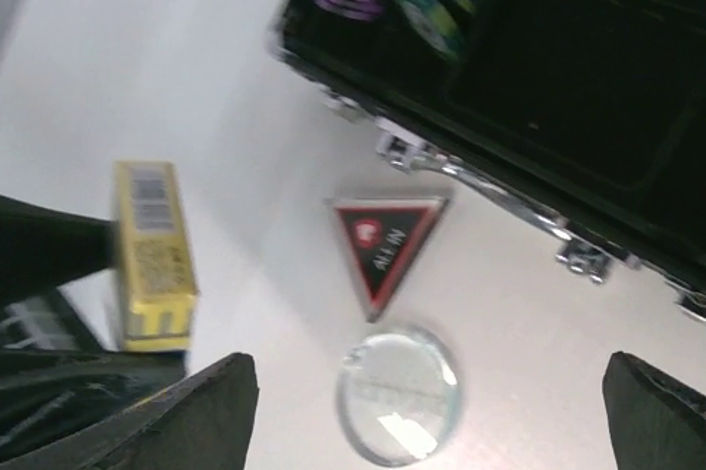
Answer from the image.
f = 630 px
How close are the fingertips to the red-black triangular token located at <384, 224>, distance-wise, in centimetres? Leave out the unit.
16.4
